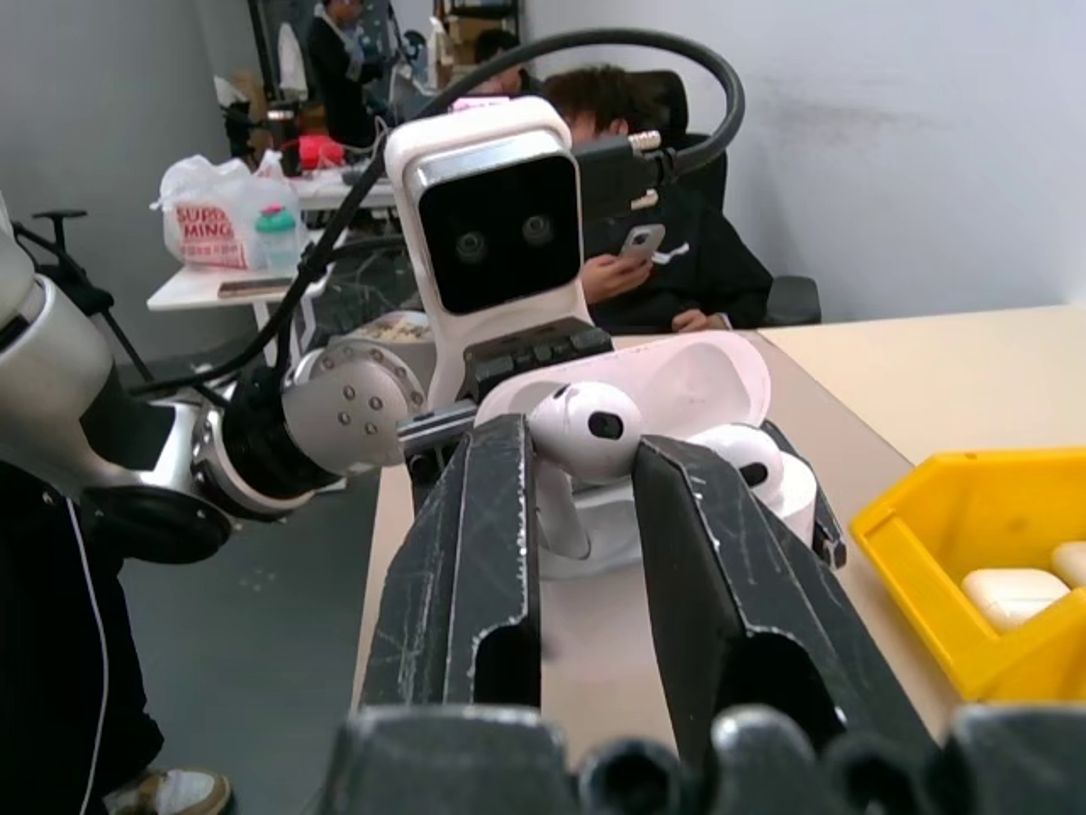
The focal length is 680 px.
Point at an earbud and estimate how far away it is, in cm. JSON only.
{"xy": [586, 425], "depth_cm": 9.7}
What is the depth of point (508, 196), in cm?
15.6
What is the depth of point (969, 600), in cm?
33.1
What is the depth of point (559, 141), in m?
0.156
